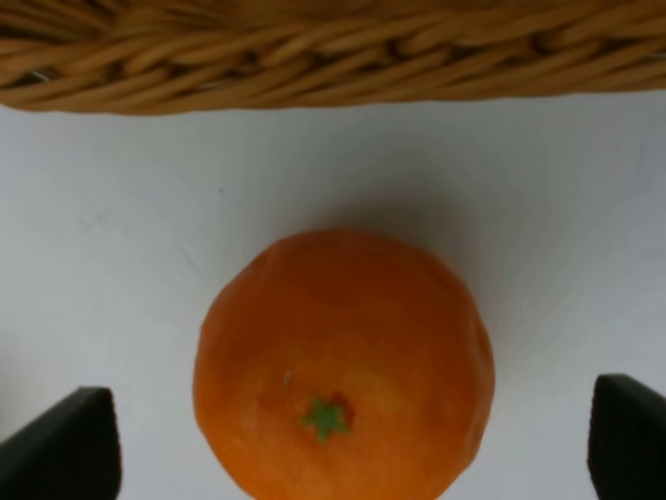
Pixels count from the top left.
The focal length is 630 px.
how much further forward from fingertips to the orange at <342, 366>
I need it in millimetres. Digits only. 18
